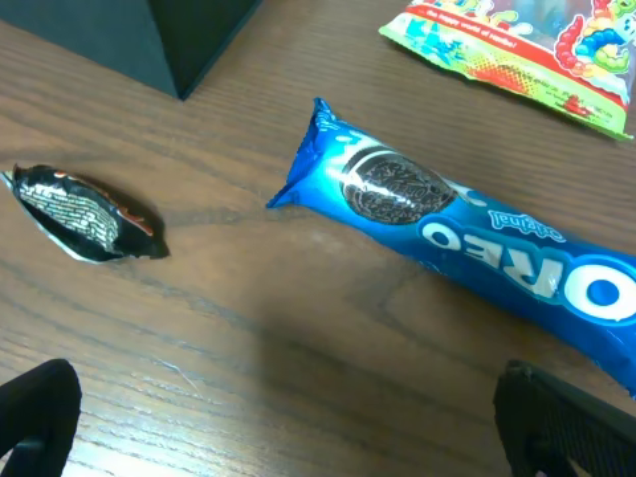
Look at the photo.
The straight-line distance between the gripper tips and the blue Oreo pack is 5.7in.
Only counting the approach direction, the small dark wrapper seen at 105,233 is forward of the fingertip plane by 3.9in.
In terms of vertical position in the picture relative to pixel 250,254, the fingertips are further down.
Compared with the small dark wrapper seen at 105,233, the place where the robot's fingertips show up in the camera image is lower.
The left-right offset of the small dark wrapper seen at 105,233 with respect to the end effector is 3.1in left.
